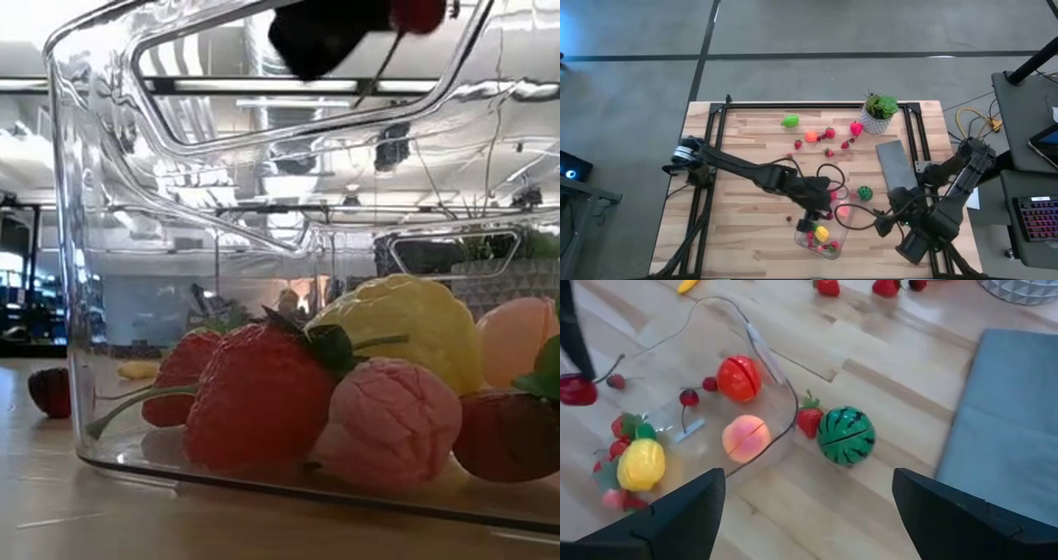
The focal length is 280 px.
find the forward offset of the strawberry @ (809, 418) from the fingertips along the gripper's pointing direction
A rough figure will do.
20 centimetres
